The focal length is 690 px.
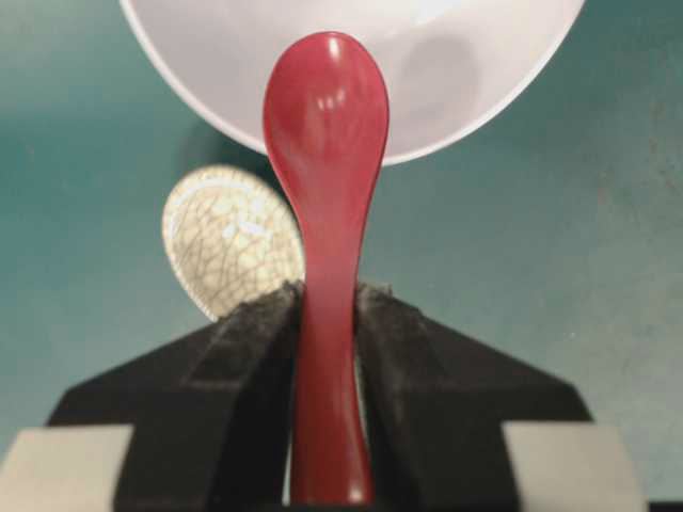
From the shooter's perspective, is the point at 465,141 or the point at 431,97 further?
the point at 465,141

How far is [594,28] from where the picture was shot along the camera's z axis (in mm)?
251

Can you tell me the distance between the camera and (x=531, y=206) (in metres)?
0.29

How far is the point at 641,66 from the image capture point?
0.25 metres

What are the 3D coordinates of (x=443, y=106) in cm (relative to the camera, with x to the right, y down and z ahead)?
(3.3, -5.0, 21.6)

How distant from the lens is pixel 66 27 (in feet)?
0.98

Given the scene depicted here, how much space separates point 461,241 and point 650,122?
0.287 ft

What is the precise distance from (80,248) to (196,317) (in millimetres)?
68

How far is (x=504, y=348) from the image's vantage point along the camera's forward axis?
1.055 feet

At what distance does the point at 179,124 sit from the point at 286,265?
7.9 cm

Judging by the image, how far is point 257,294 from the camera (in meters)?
0.31

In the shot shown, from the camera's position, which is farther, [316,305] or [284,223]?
[284,223]

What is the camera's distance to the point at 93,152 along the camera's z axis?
32.4cm

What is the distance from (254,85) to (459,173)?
0.10m

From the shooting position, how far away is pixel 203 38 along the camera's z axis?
23.0 cm

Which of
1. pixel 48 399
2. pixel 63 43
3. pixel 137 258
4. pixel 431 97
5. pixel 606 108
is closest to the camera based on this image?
pixel 431 97

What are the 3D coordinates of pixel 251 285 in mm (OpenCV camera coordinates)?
(-38, 8, 308)

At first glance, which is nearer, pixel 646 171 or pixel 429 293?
pixel 646 171

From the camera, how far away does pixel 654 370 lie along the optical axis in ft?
1.01

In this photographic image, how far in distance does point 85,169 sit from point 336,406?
0.765 feet

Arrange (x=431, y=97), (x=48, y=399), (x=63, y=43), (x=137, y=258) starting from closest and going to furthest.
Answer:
(x=431, y=97) < (x=63, y=43) < (x=137, y=258) < (x=48, y=399)

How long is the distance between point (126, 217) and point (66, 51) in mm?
79

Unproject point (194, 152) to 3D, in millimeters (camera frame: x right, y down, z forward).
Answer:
(-64, -51, 310)
